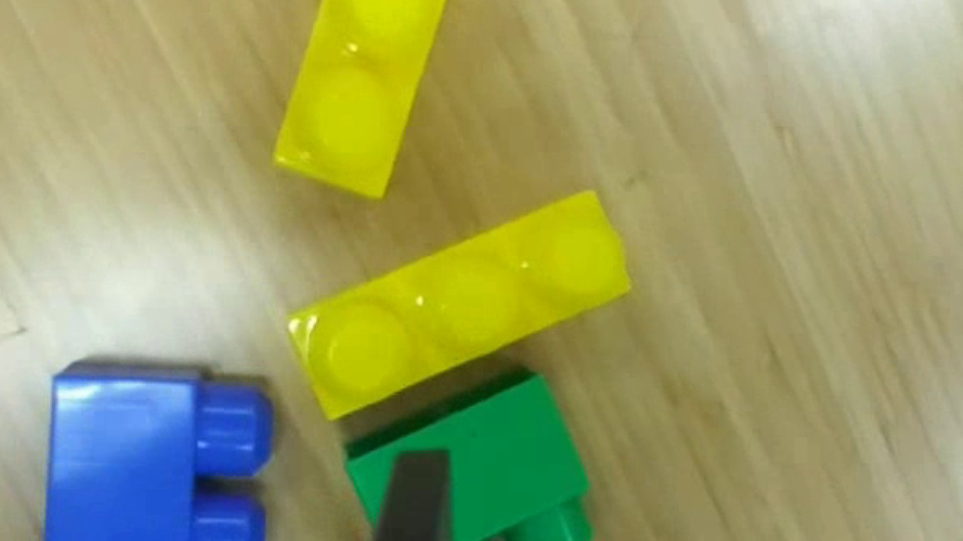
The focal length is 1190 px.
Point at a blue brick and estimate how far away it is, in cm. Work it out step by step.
Pixel: (153, 538)
Edges: (46, 506), (263, 520)
Size in pixels = √((263 − 46)² + (520 − 506)²) = 217 px
Real size ≈ 5.7 cm
Depth = focal length × real size ÷ size in pixels = 1190 × 5.7 ÷ 217 = 31.3 cm
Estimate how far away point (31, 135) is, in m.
0.336
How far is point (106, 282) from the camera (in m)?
0.344
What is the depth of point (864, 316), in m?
0.392
